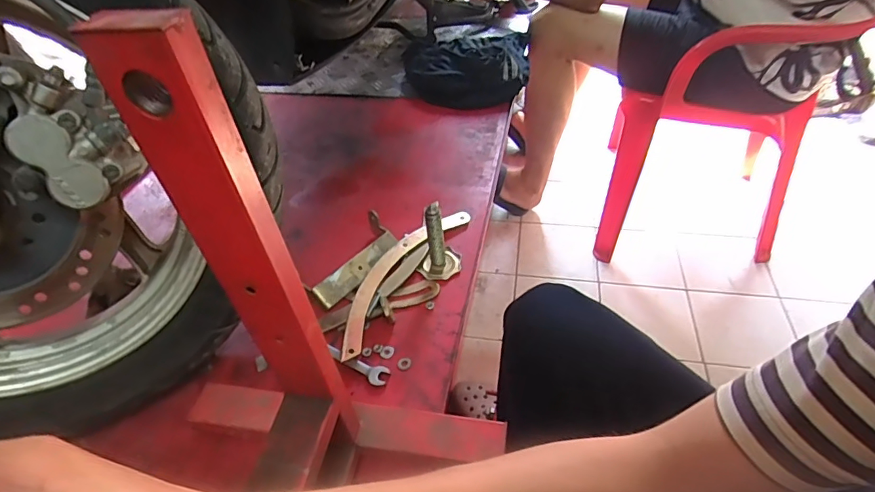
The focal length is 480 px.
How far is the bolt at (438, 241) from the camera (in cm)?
57.5
